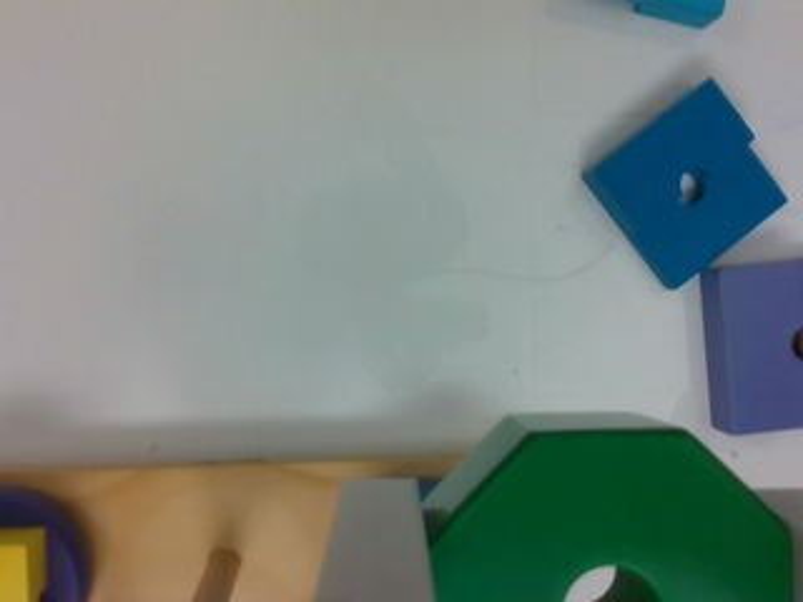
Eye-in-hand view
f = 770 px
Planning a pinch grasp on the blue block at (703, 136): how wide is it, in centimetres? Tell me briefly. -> About 6.9 centimeters, judging by the image.
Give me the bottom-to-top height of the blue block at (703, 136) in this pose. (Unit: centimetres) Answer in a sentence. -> It stands 1.6 centimeters high.
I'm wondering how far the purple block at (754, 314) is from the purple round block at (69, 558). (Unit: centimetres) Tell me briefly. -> 31.6 centimeters or so.
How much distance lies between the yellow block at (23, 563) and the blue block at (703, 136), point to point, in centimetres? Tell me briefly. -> Best guess: 33.5 centimeters.
